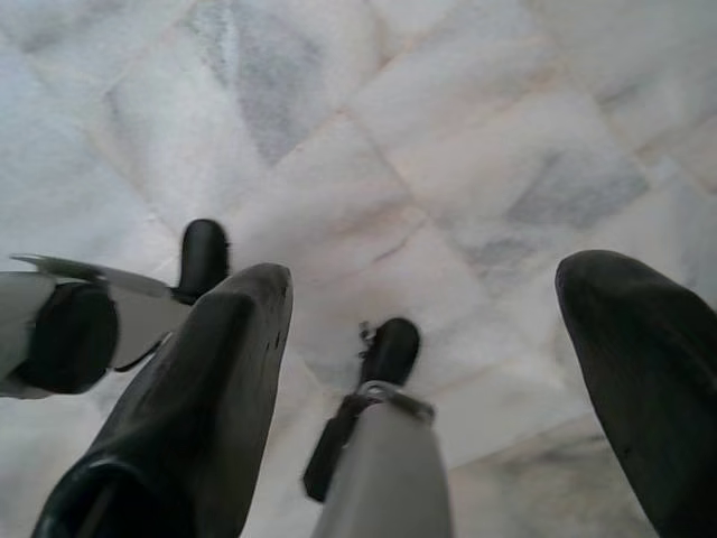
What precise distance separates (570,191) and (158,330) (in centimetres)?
54.3

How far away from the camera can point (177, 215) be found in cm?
65.4

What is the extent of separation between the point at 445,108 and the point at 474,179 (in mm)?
105

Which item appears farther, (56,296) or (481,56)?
(481,56)

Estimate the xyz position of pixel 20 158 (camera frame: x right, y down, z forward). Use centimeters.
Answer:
(-48.1, -15.0, 64.5)

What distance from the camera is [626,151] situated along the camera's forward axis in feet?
2.001

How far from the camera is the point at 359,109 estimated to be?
0.624m

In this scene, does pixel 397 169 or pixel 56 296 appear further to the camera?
pixel 397 169

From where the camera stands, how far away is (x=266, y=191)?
64.5cm

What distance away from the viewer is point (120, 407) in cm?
6.3

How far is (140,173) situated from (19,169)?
0.174m

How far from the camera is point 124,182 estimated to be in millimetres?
649

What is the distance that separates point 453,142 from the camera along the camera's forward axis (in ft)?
2.041

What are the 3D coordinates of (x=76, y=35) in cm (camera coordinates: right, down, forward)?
(-38.9, -31.7, 62.6)

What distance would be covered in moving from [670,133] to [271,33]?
554 millimetres

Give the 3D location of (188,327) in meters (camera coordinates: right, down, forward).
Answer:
(-0.026, 0.010, 0.071)

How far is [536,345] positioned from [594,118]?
1.061ft

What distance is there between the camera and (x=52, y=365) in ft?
0.968

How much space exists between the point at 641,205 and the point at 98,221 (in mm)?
770

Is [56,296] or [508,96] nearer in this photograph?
[56,296]

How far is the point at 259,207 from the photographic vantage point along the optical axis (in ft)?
2.129
